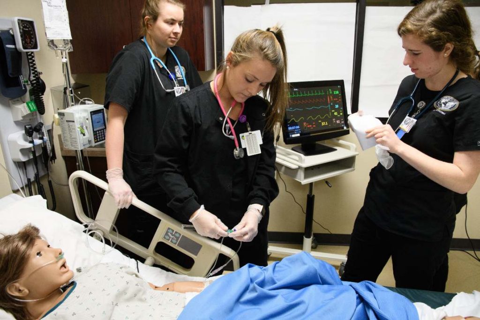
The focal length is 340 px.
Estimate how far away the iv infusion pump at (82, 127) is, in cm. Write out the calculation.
Opposite edges: (59, 124), (106, 124)
Actual size ≈ 28.4 cm
Size in pixels = 106 - 59 = 47 px
Distance = focal length × actual size / size in pixels = 340 × 28.4 / 47 = 205.4 cm
